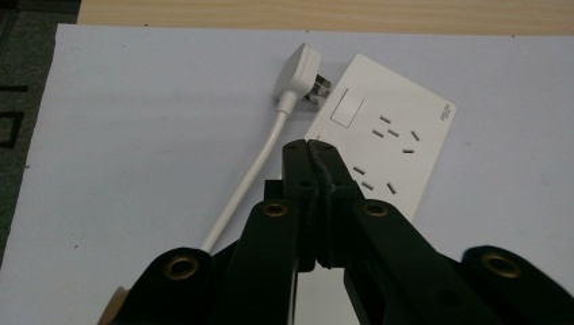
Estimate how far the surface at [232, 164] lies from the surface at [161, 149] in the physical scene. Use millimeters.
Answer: 50 mm.
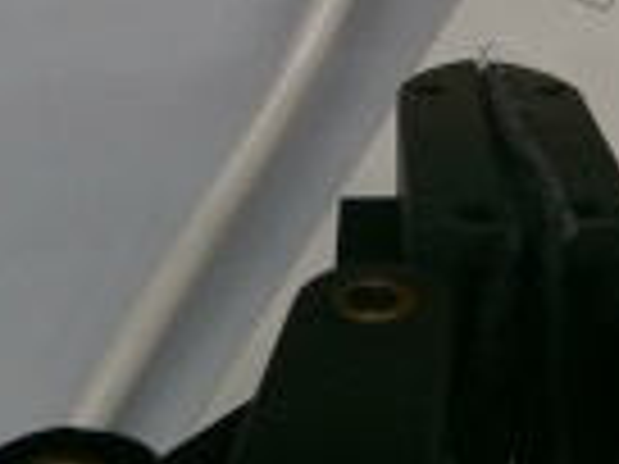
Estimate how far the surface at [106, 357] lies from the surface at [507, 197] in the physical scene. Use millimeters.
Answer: 88 mm.
